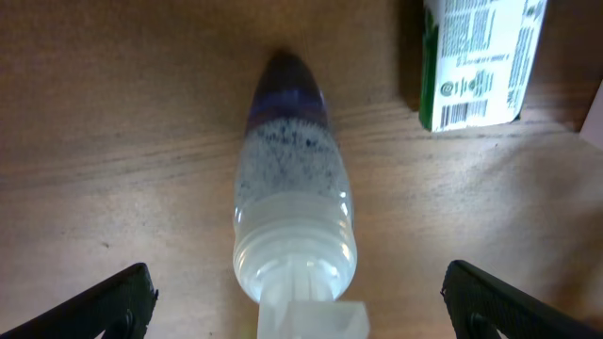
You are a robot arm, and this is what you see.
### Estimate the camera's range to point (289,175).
10.2 centimeters.

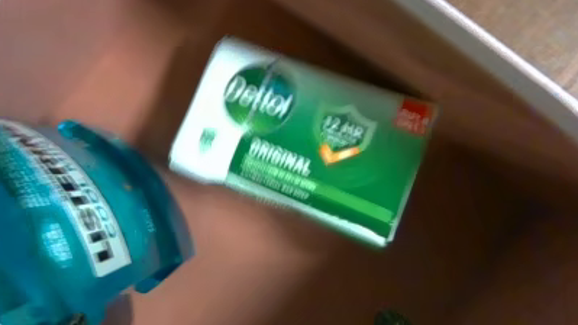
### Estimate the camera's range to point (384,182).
17.5 centimeters.

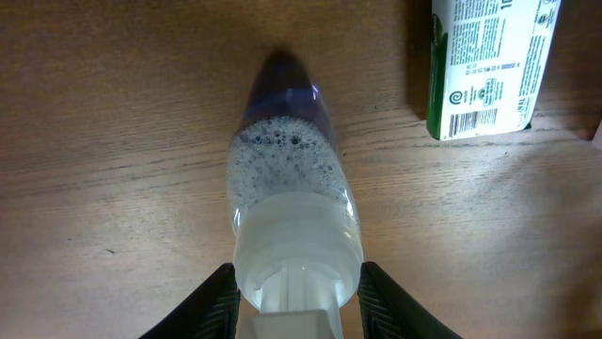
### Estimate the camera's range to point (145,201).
23.5 centimeters.

